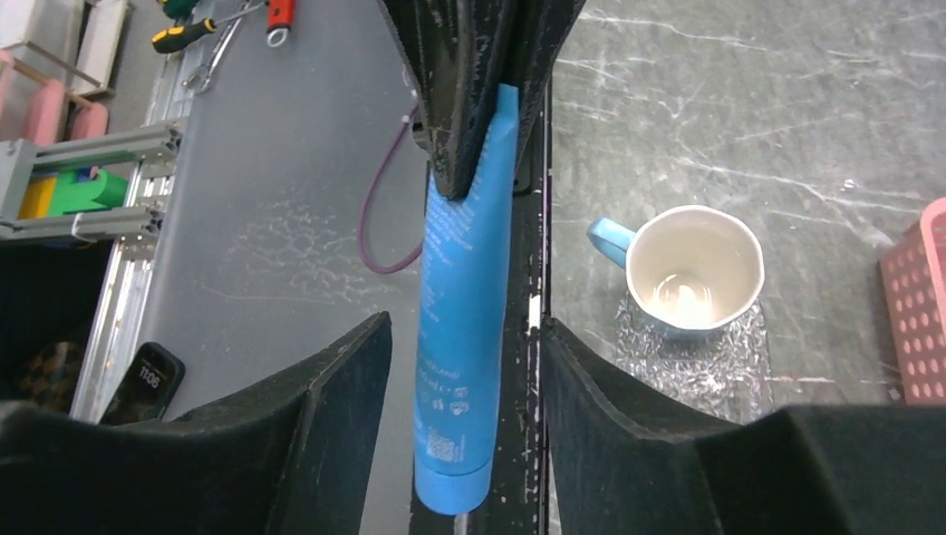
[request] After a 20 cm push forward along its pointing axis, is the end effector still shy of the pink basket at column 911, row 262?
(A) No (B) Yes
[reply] A
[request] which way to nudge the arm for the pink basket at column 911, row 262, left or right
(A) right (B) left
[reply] A
